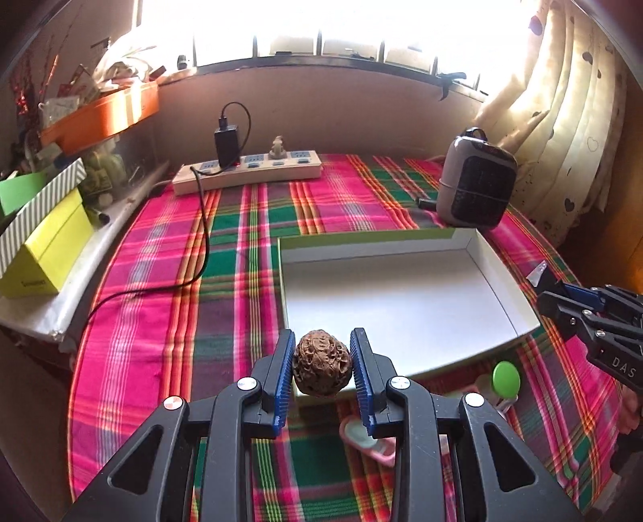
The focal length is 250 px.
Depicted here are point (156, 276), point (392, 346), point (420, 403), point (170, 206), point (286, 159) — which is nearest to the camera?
point (420, 403)

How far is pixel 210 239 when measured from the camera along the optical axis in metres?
0.275

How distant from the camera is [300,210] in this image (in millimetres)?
319

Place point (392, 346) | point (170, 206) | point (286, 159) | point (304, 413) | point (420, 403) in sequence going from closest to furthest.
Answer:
point (420, 403) < point (304, 413) < point (392, 346) < point (170, 206) < point (286, 159)

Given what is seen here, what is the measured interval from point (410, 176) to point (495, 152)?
20.8 centimetres

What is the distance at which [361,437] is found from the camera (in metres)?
0.128

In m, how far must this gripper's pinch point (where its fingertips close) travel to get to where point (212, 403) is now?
0.072

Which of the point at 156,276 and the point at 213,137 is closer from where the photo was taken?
the point at 156,276

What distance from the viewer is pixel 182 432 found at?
52 millimetres

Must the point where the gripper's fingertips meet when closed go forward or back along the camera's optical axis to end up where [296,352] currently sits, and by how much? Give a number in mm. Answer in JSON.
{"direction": "back", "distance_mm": 27}

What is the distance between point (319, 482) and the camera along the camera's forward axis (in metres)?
0.122

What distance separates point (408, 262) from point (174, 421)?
25.6cm

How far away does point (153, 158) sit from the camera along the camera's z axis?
43.2cm

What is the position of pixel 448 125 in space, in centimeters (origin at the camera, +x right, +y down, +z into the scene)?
(32.0, -37.2, 48.5)

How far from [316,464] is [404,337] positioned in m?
0.126

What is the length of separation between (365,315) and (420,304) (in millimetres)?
58

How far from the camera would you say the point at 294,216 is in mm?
311

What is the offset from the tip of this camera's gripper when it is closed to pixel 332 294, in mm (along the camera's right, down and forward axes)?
(10, -15, 97)

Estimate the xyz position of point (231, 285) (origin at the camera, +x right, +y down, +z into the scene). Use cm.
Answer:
(-8.7, 1.2, 23.0)

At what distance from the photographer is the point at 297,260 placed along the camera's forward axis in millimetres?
251

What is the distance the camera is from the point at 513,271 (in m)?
0.269

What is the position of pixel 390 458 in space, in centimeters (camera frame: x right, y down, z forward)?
(4.3, 11.6, 11.9)

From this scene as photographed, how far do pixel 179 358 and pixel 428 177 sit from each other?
508mm

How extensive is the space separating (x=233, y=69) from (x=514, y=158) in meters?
0.544

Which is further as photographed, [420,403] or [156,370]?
[156,370]

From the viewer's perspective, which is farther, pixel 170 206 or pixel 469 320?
pixel 170 206

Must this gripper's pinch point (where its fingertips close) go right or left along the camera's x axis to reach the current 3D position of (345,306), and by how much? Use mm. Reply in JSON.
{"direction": "right", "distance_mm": 22}
